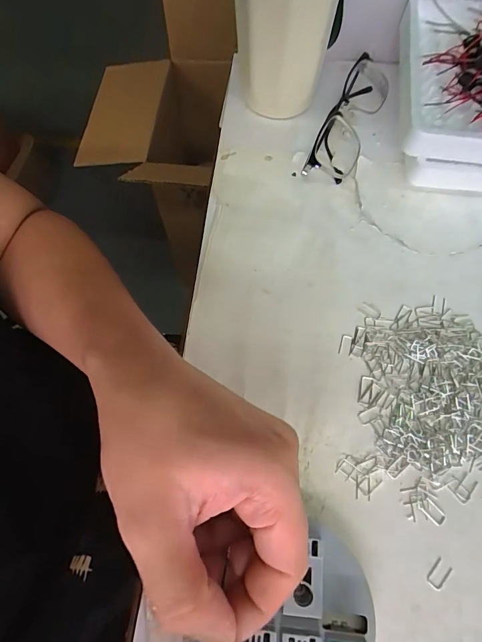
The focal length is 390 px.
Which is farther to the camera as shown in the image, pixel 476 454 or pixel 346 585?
pixel 476 454

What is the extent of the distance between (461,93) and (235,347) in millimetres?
262

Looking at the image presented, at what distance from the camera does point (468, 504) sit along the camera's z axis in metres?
0.245

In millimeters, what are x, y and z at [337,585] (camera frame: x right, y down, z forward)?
(54, 148, 218)

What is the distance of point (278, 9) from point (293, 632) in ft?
1.311

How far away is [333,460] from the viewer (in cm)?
25.6

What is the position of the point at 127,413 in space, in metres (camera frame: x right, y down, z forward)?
(-0.047, 0.038, 0.160)

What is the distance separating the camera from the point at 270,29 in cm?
29.5

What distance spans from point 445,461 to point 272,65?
337mm

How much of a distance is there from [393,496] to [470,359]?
0.113 m

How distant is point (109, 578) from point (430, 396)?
0.322 m

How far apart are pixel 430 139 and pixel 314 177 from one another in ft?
0.298

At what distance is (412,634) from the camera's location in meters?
0.220

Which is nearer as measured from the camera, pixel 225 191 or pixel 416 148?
pixel 416 148

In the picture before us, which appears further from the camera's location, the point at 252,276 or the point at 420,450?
the point at 252,276

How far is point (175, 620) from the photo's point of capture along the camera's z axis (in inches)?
5.42

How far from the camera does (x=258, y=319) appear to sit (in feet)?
0.958

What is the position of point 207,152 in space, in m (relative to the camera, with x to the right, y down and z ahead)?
(-0.075, -0.385, 0.887)

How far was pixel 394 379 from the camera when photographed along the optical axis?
10.85 inches

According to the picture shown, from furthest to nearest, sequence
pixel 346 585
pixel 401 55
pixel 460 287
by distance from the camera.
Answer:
pixel 401 55 > pixel 460 287 > pixel 346 585

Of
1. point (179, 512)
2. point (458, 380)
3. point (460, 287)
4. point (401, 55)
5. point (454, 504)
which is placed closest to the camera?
point (179, 512)

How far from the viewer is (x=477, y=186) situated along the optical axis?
325 mm

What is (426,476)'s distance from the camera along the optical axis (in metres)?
0.250
